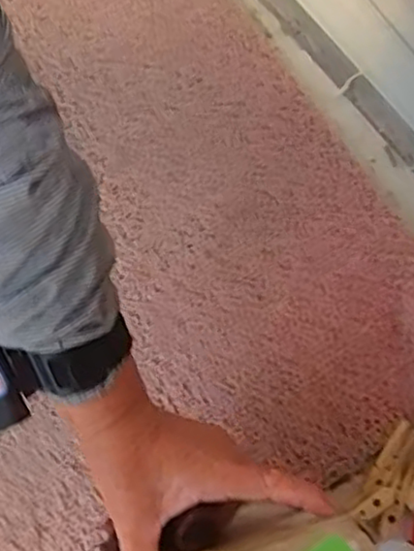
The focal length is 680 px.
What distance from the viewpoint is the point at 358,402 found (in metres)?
0.589

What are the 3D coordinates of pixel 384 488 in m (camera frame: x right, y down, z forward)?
(0.147, 0.176, 0.555)

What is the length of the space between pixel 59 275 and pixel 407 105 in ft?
1.660

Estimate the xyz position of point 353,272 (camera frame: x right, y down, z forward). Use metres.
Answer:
(0.137, -0.003, 0.635)

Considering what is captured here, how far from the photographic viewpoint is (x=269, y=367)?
60.8cm

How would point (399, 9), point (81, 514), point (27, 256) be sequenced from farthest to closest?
point (399, 9)
point (81, 514)
point (27, 256)

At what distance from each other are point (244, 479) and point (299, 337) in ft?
0.716

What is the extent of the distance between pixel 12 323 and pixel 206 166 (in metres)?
0.354

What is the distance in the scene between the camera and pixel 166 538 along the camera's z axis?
1.388 ft

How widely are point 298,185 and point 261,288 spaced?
11.6 centimetres

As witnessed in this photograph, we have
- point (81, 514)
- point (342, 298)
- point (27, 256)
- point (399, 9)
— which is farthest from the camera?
point (399, 9)

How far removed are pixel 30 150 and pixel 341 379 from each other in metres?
0.359

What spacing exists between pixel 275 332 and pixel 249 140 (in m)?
0.208

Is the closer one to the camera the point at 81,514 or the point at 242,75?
the point at 81,514

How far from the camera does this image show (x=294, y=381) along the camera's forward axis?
60.1 cm

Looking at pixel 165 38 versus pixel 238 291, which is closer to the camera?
pixel 238 291

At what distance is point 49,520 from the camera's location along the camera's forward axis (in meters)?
0.568

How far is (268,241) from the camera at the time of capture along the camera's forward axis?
0.657m

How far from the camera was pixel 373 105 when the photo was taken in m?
0.709

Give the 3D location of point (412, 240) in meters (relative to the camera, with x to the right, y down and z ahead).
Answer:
(0.192, -0.033, 0.632)

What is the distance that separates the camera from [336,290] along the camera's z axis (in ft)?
2.070

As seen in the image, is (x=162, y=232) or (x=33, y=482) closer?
(x=33, y=482)

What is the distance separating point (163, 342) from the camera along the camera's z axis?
0.624 meters
